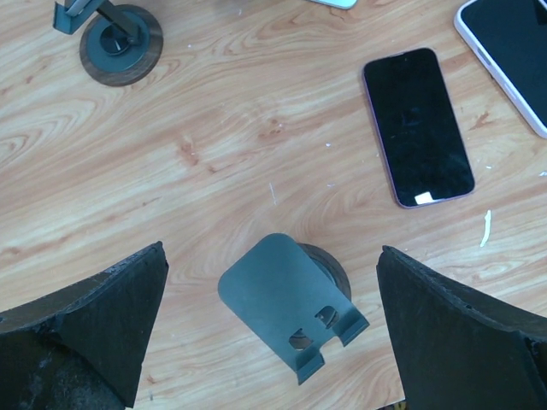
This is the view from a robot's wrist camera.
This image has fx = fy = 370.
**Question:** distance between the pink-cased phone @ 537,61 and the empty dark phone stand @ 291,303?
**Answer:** 31.0 cm.

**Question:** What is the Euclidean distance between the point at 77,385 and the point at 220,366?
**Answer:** 27.9 cm.

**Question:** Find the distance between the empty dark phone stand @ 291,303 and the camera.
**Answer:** 27.0 cm.

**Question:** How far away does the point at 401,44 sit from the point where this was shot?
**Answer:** 36.3 cm.

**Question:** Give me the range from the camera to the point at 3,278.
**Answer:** 37.8 cm.

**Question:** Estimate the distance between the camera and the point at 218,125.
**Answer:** 37.4 cm.

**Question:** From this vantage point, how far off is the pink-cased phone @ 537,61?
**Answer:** 33.2 cm.

